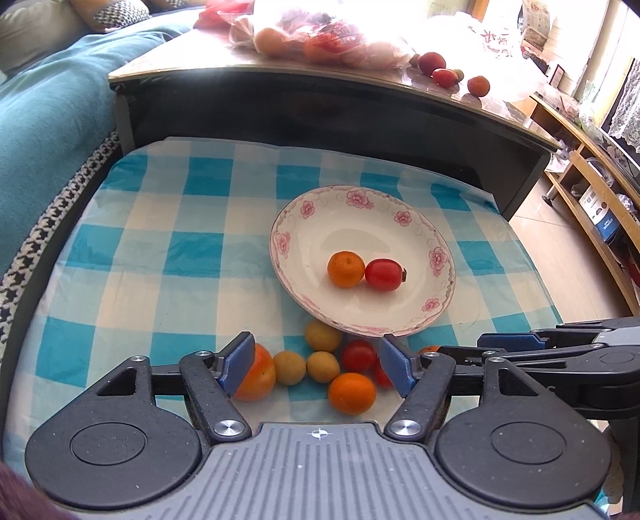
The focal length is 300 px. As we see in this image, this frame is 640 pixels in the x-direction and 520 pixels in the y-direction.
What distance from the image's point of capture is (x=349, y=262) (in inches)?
10.47

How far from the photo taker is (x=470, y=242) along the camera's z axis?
1.176 feet

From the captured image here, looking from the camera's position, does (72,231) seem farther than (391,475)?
Yes

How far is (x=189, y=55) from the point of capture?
10.75 inches

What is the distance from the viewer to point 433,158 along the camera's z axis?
0.38 meters

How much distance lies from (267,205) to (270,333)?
0.520 feet

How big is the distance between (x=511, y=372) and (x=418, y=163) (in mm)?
371

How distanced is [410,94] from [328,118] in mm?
103

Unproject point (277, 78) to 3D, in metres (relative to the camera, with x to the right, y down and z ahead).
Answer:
(-0.044, -0.200, 0.262)

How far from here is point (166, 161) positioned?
12.48 inches

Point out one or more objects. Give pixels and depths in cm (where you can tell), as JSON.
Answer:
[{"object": "bigger orange-red fruit", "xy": [256, 374]}, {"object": "dark low table", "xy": [320, 107], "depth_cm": 31.1}, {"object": "teal sofa", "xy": [48, 104]}, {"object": "red tomato", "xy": [383, 274], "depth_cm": 27.0}, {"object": "wooden shelf", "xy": [603, 195]}]

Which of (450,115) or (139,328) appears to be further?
(450,115)

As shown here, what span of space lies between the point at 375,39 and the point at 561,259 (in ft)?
3.50

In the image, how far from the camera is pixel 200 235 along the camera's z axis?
290mm

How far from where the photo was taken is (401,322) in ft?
0.84

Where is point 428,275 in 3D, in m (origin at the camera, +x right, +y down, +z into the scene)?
(0.113, 0.004, 0.296)

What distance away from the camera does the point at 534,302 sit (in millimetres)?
310

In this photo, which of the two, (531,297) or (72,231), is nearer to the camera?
(72,231)
